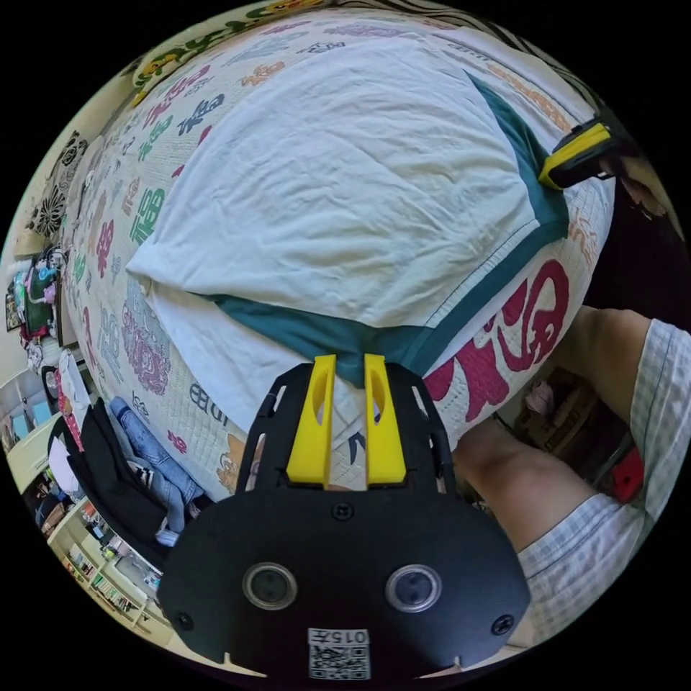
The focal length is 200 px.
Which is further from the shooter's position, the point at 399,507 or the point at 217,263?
the point at 217,263

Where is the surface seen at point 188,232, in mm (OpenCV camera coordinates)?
(-166, -126, 149)

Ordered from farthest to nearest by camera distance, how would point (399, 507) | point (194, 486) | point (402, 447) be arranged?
1. point (194, 486)
2. point (402, 447)
3. point (399, 507)

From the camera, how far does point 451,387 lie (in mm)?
161

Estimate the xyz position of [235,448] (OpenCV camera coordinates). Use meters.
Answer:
(-0.153, 0.131, 0.233)

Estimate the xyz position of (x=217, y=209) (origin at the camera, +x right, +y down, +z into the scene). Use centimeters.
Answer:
(-12.4, -13.7, 13.9)

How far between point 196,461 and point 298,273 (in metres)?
0.355

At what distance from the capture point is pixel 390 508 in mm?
45

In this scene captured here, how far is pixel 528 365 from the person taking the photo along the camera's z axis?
152 millimetres

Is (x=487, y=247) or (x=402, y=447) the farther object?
(x=487, y=247)

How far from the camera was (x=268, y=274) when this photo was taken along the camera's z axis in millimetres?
148

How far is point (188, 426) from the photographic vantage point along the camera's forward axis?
239 millimetres

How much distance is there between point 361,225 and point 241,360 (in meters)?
0.158

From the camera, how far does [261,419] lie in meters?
0.079

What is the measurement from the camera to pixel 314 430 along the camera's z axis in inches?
2.98

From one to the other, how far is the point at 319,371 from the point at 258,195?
0.523ft

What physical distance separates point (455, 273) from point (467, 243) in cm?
2.6

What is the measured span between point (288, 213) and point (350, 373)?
141 mm

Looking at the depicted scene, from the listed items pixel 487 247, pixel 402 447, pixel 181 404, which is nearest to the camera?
pixel 402 447

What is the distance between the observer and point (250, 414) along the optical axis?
0.637 ft

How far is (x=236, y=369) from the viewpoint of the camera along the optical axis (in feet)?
0.598

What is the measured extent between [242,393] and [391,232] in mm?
199

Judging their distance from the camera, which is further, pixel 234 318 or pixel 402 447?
pixel 234 318
